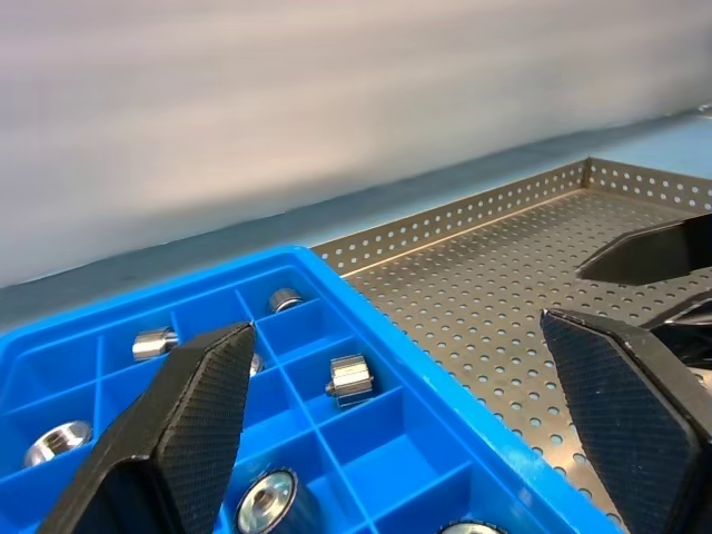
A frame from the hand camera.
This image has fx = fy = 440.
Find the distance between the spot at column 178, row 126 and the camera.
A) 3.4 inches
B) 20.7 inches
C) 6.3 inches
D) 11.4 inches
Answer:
B
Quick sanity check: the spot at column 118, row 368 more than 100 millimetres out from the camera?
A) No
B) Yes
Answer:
B
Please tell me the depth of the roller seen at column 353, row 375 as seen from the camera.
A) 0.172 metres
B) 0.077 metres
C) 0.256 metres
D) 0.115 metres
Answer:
C
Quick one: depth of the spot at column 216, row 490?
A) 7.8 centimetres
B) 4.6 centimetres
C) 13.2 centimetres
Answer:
A
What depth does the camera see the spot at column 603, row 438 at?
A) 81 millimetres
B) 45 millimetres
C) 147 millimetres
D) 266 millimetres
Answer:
A
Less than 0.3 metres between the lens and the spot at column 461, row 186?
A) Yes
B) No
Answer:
B
